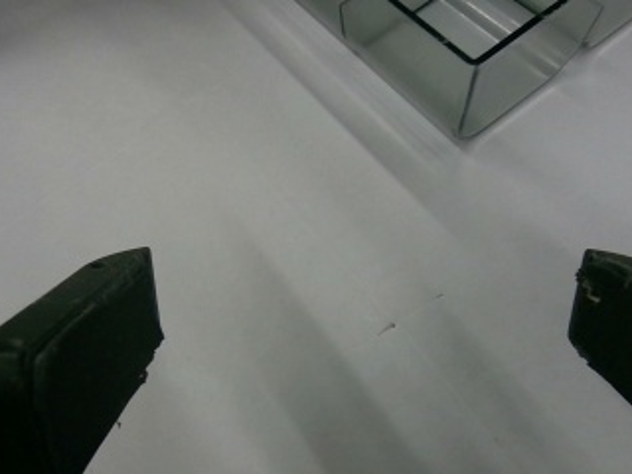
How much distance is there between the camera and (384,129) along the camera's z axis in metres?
0.162

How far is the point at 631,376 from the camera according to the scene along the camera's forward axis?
2.96 inches

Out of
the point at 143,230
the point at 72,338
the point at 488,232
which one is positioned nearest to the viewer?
the point at 72,338

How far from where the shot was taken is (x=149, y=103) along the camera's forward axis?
7.28 inches

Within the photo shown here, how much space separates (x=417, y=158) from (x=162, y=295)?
10.3cm

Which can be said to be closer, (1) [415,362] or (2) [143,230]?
(1) [415,362]

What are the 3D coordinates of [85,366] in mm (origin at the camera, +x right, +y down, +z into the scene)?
(-35, 20, 65)

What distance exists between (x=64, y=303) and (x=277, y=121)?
12.1cm

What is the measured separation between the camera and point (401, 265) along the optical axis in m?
0.142

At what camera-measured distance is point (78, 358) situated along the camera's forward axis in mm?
64

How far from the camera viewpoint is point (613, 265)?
3.06 inches

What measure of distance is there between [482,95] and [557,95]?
0.151 ft

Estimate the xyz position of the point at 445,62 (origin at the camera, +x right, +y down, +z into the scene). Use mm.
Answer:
(38, -51, 123)

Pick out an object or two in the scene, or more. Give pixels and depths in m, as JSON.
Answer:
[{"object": "box", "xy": [473, 60], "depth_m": 0.115}]

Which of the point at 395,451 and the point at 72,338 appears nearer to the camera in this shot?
the point at 72,338

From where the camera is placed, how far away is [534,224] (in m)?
0.140

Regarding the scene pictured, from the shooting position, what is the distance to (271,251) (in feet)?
0.494

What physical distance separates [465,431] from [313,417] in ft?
0.145
